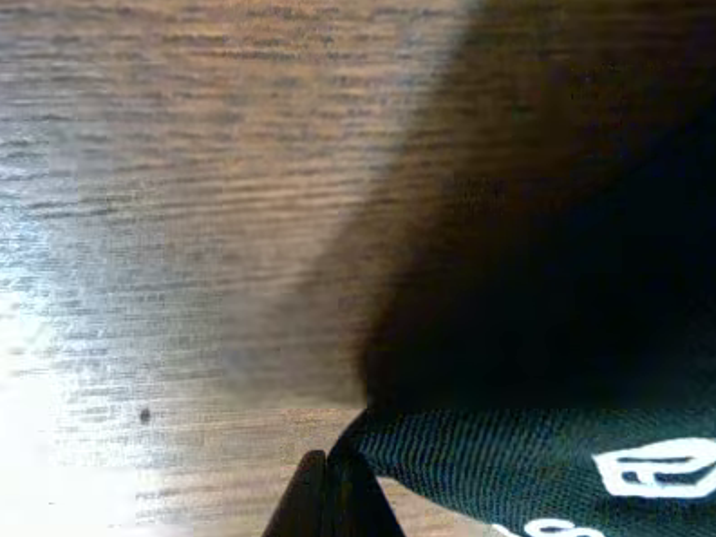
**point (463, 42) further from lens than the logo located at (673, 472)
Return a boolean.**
false

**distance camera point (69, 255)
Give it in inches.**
3.1 inches

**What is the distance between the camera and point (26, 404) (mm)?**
96 millimeters

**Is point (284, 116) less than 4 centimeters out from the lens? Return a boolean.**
false

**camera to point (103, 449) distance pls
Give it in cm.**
10.6 centimeters

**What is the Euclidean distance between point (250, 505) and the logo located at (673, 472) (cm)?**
8.1 centimeters

